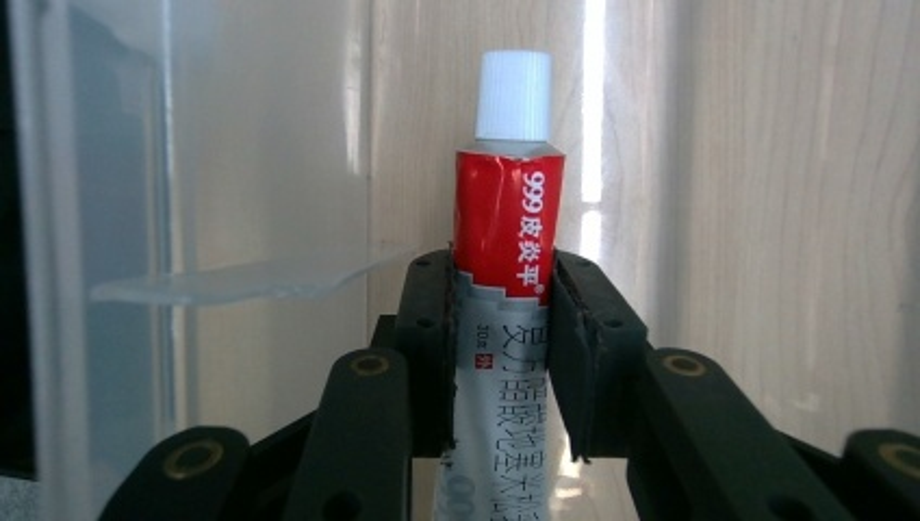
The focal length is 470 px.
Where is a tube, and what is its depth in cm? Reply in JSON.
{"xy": [493, 480], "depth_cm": 9.6}
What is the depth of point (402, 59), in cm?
13.9
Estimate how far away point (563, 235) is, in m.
0.143
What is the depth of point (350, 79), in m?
0.140
